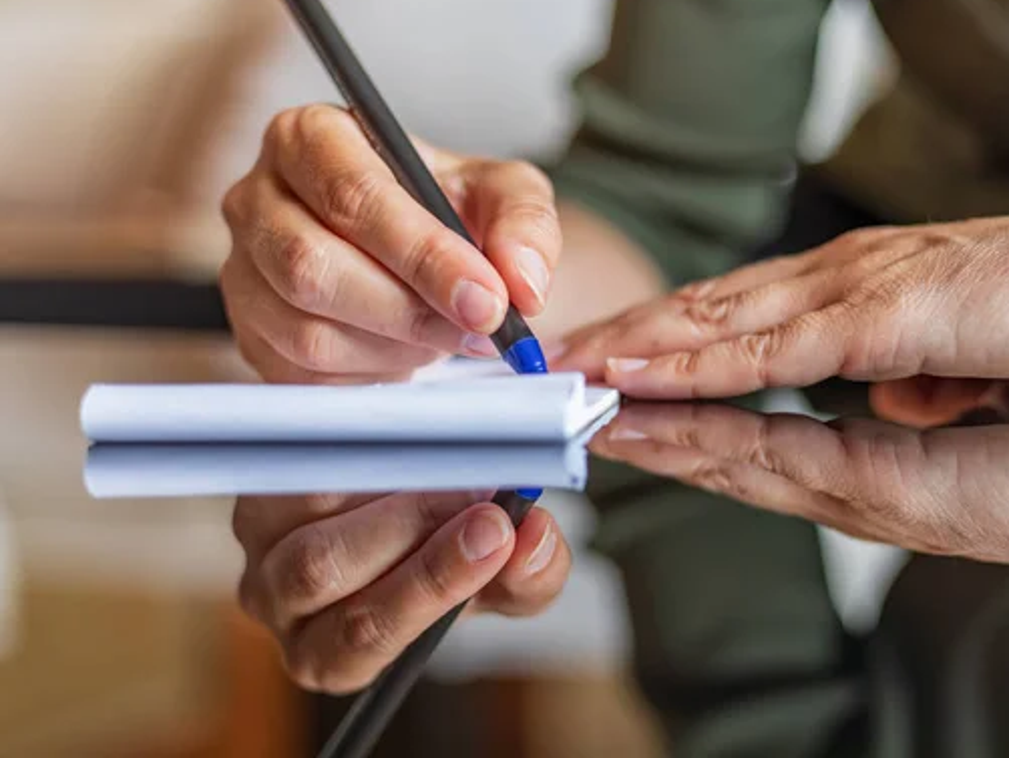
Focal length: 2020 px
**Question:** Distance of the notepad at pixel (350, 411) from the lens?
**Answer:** Depth: 471mm.

